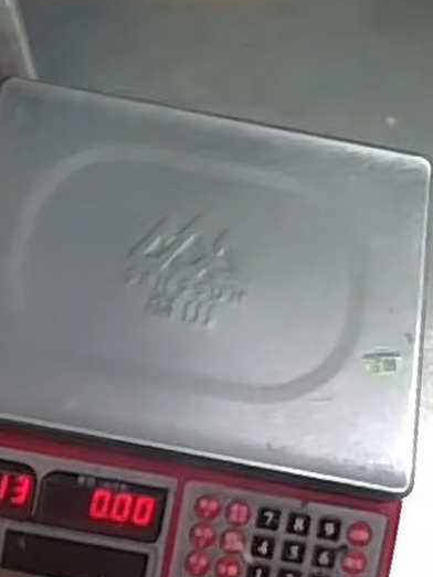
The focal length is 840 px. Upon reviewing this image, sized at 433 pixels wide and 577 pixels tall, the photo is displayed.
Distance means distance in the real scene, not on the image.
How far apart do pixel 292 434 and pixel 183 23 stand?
1.248ft

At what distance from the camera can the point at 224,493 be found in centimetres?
51.2

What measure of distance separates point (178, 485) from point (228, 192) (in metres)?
0.18

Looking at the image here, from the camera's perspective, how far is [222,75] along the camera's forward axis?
0.69m

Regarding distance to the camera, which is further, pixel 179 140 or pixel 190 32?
pixel 190 32

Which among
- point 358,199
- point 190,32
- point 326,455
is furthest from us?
point 190,32

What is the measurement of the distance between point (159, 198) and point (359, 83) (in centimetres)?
25.9

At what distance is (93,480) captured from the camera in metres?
0.51

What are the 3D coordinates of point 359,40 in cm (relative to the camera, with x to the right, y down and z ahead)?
(12.4, -21.5, 71.1)

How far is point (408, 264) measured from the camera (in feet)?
1.75

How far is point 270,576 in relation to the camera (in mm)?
518

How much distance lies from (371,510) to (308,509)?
0.04 meters

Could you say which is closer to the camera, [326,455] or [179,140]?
[326,455]

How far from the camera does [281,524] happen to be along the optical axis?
1.684 feet

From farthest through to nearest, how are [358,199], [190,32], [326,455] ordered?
[190,32], [358,199], [326,455]

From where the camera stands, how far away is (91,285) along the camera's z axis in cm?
51.3

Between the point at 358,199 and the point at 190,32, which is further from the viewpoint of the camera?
the point at 190,32

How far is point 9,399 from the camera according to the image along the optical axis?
1.619 ft

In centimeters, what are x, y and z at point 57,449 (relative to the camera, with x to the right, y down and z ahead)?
(-9.2, 9.2, 50.6)

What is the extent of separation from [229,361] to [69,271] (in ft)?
0.36

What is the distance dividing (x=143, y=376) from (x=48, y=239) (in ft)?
0.34

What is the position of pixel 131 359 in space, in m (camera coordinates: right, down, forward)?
(-0.049, 0.040, 0.500)

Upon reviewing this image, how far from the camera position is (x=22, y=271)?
0.52 m
